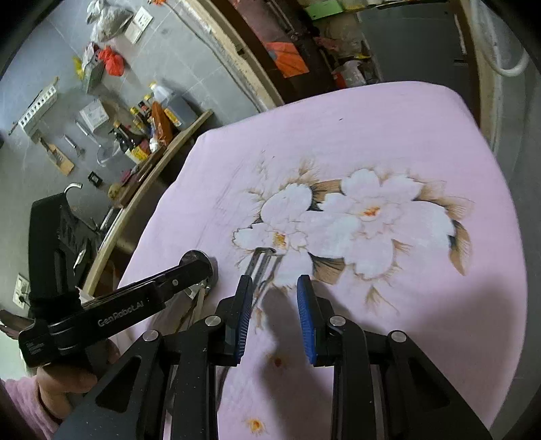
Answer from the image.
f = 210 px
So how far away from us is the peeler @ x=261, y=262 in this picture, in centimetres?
15.7 centimetres.
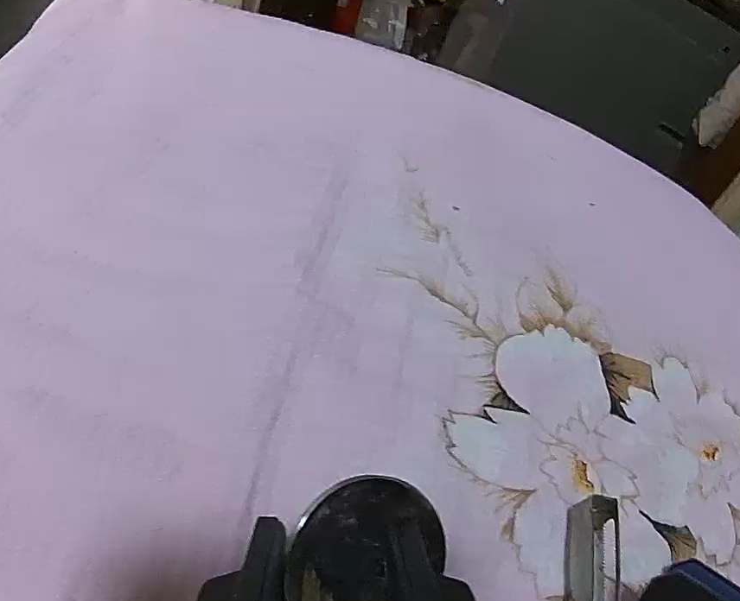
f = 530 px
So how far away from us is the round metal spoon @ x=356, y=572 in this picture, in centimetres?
10.6 centimetres.
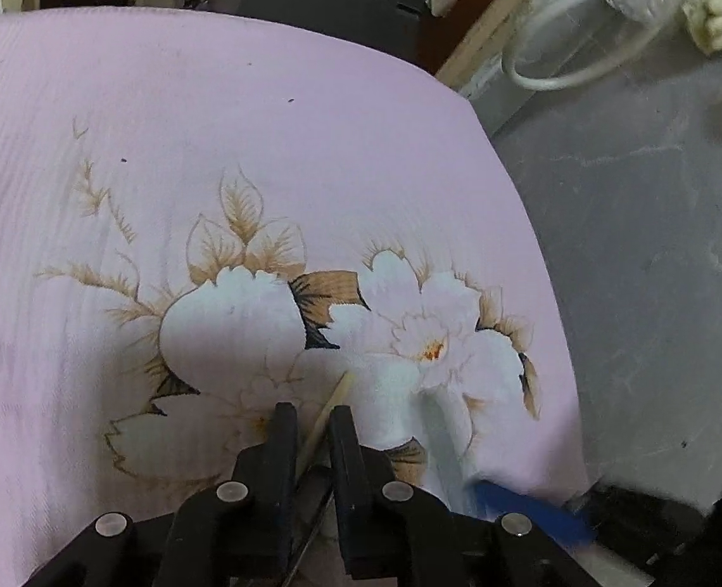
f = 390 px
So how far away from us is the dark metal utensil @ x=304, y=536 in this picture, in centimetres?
10.5 centimetres.
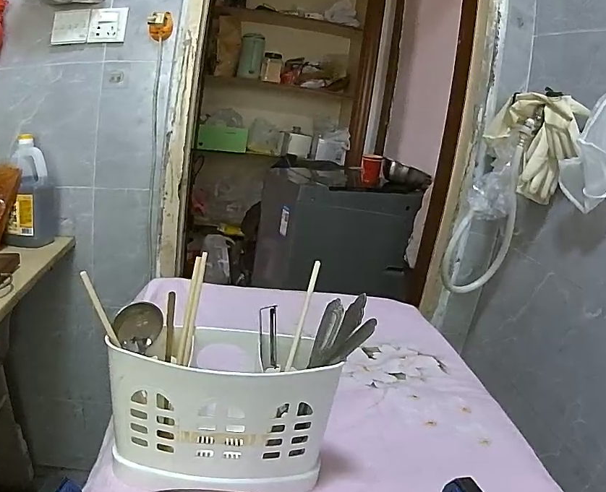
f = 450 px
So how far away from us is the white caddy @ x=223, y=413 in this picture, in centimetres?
30.7 centimetres.
